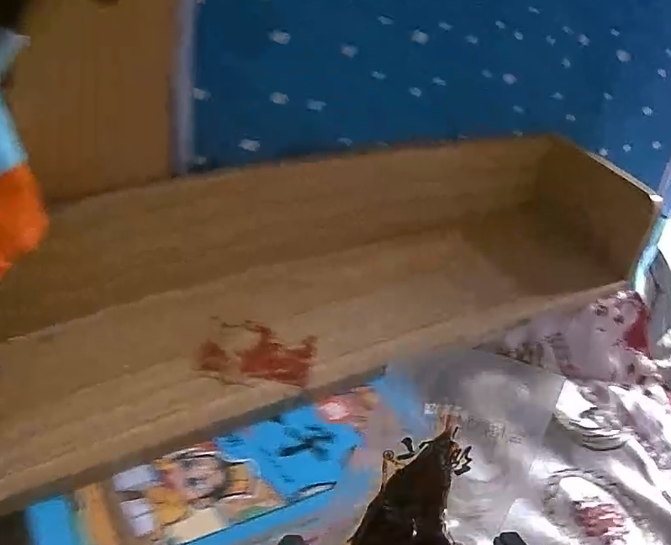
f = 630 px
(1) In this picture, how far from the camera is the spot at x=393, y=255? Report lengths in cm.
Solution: about 42.8 cm
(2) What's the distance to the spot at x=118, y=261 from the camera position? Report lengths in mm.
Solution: about 342 mm
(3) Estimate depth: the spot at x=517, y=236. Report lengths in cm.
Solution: about 46.8 cm
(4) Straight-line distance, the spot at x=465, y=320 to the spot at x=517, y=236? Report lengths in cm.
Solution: about 11.8 cm
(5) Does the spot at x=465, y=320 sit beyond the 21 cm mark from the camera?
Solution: yes
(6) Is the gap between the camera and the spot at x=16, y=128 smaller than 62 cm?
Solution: yes
